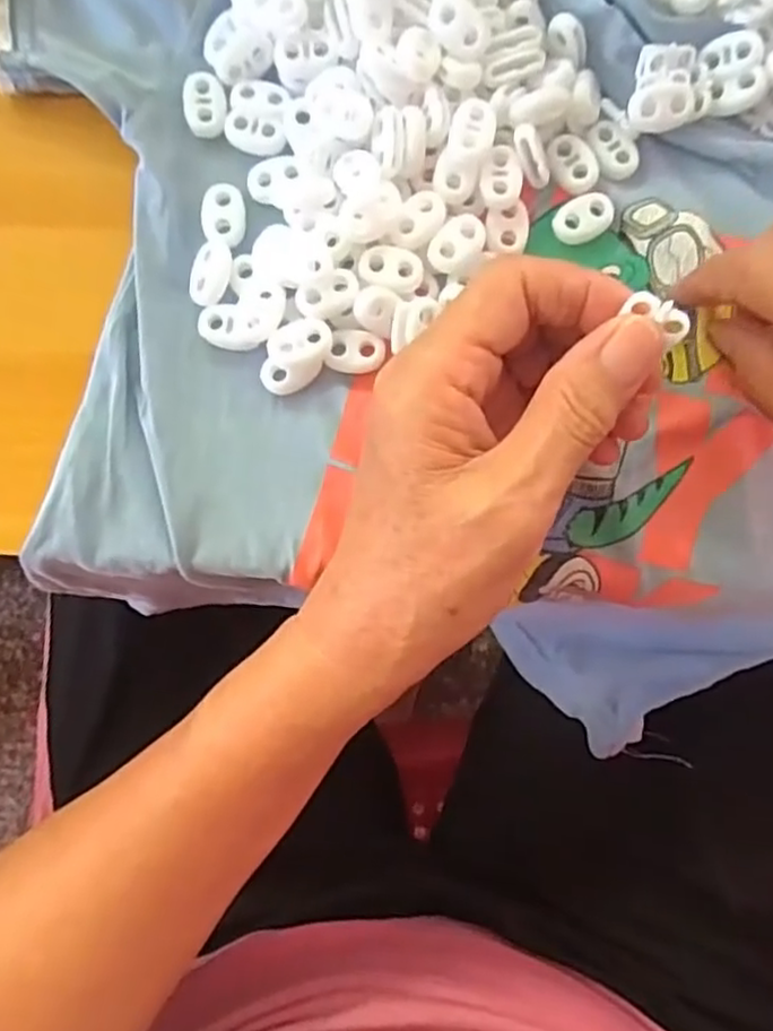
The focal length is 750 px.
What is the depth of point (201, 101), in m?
0.267
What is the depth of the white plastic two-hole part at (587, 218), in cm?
27.2
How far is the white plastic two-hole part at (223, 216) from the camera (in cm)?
26.7
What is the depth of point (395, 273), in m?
0.258
